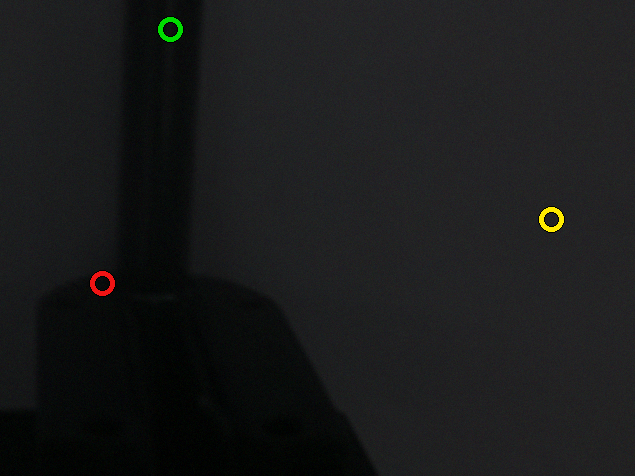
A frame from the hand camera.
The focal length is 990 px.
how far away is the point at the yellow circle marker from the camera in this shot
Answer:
11.4cm.
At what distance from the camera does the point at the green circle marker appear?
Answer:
9.4cm.
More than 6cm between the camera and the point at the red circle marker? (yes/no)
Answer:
Yes.
